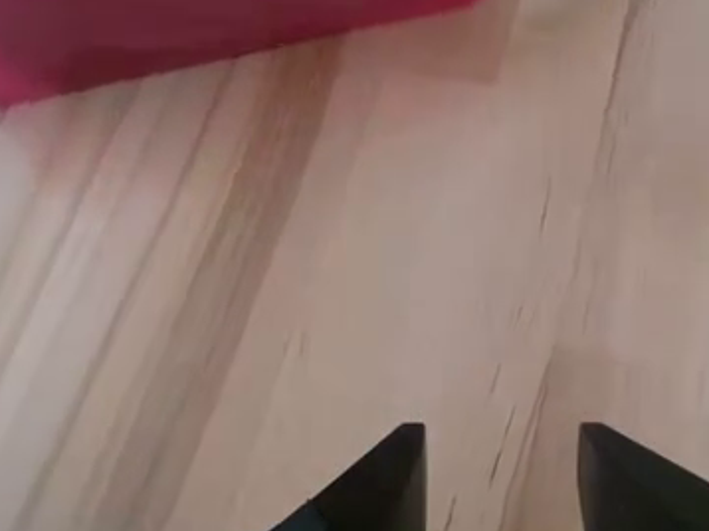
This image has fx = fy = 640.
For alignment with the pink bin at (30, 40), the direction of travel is left.
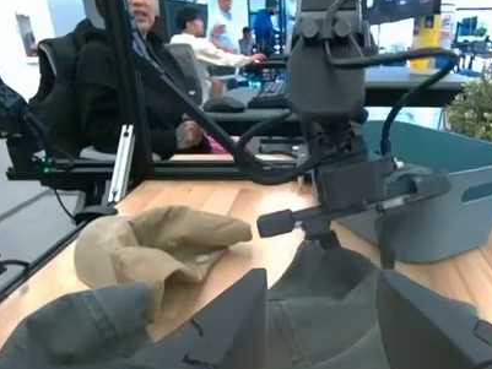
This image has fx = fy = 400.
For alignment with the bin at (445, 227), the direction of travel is right.
